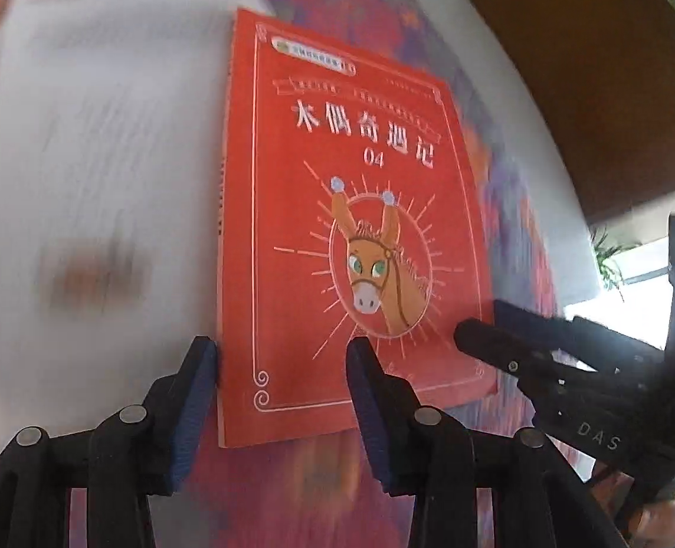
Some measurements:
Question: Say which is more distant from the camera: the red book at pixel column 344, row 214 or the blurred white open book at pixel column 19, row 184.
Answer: The red book.

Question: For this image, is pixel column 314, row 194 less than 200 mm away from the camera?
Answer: Yes.

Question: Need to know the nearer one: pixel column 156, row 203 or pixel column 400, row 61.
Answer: Pixel column 156, row 203.

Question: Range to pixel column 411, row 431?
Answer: 80 mm.

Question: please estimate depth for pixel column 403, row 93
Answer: 223 mm.

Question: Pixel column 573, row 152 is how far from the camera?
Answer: 349 mm.

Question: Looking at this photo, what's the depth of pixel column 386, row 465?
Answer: 74 mm.

